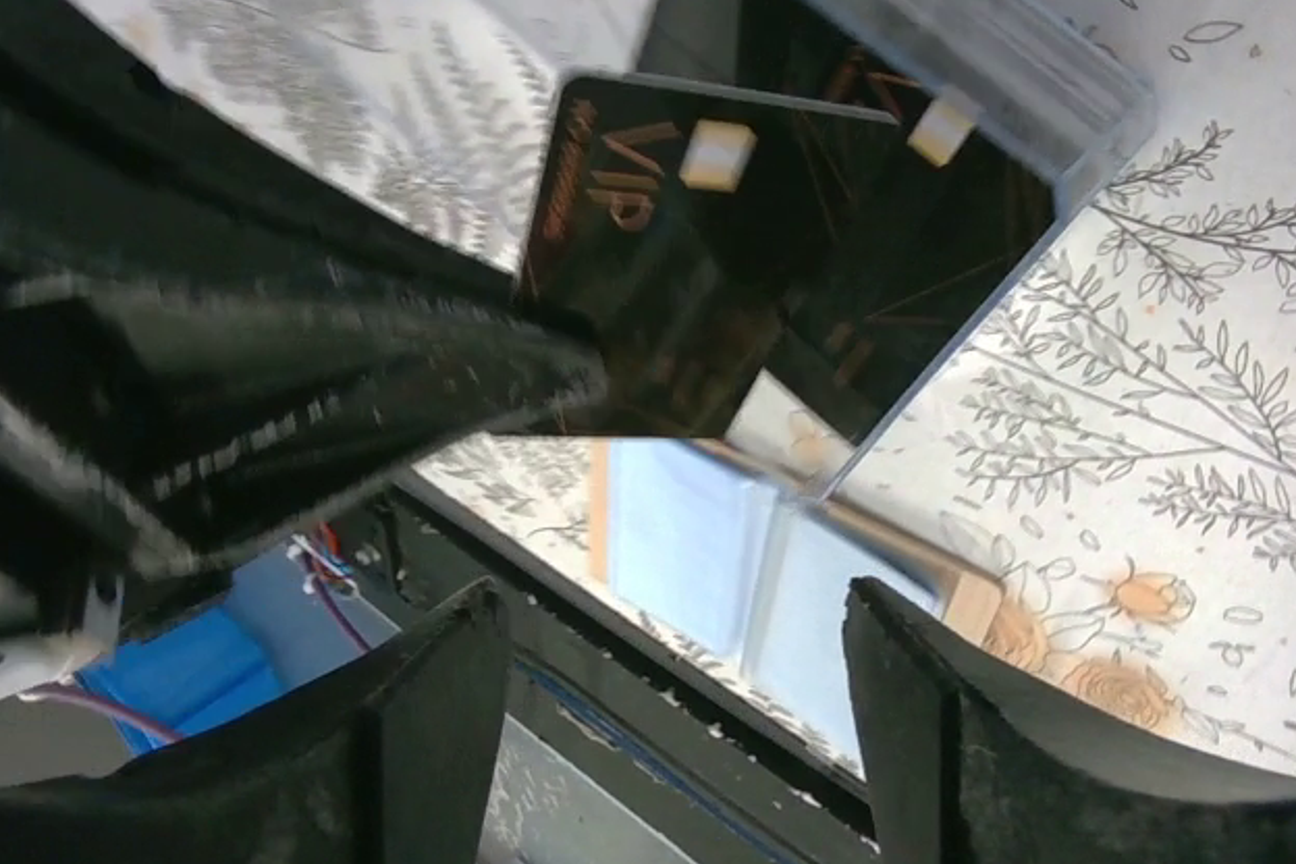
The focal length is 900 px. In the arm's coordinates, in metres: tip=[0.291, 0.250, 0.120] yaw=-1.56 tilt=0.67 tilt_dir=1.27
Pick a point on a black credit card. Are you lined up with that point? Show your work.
Black credit card: pixel (694, 200)
Spot straight below the gripper: (903, 375)
Error right in the image ~ -0.021 m
Error up in the image ~ 0.050 m
Image right, in the arm's axes = (cos(yaw), sin(yaw)) = (cos(-1.56), sin(-1.56)) = (0.011, -1.000)
Image up, in the arm's axes = (-sin(yaw), cos(yaw)) = (1.000, 0.011)
Move = error right * image right + error up * image up = -0.021 * (0.011, -1.000) + 0.050 * (1.000, 0.011) = (0.050, 0.022) m
New position = tip + move = (0.291, 0.250) + (0.050, 0.022) = (0.341, 0.272) m
Distance to move = sqrt(0.050**2 + 0.022**2) = 0.055 m
Lined up (within 0.02 m)? 0.055 >= 0.02, so no
